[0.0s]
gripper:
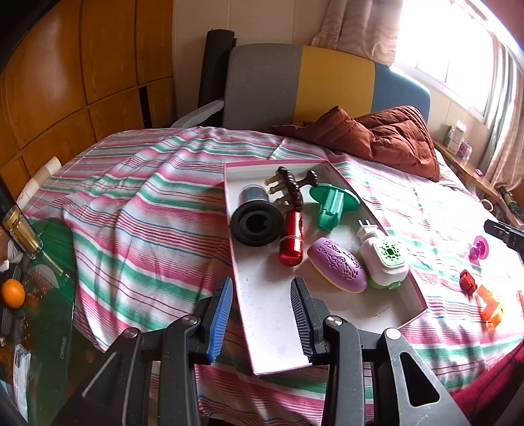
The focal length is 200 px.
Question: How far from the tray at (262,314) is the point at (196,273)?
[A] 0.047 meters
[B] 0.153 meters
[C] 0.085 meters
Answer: C

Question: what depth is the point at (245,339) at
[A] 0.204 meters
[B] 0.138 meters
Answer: B

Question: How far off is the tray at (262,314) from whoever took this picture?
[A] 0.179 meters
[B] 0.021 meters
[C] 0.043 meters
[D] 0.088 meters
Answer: A

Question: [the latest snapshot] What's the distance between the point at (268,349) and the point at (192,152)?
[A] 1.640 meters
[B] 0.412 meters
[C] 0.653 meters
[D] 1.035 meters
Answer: B

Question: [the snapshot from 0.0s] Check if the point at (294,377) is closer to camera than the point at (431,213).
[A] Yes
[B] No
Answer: A

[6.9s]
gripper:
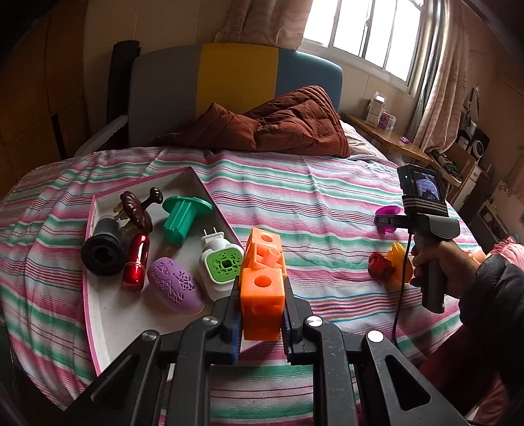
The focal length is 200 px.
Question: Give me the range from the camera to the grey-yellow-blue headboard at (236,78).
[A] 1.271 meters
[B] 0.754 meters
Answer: B

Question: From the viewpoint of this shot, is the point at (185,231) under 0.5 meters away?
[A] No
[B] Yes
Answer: B

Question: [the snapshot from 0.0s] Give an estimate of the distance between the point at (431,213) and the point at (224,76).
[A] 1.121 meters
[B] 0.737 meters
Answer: A

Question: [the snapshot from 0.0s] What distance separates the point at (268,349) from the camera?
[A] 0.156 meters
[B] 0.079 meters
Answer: A

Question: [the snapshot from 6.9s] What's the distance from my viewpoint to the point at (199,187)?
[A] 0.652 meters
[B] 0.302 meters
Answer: B

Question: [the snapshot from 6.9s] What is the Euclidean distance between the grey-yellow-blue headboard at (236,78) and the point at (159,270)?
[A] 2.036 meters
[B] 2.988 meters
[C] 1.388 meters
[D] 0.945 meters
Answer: D

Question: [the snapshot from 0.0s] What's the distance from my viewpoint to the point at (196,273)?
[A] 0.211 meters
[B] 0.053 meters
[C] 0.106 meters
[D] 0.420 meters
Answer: A

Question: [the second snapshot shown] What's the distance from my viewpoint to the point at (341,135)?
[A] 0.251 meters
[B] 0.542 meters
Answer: B

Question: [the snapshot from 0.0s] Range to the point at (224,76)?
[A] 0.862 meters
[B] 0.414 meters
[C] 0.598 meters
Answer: A

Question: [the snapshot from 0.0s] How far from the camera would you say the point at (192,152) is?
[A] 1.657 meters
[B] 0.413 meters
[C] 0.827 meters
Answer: B

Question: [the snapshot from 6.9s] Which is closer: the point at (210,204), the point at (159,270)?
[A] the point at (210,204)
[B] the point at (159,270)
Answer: B

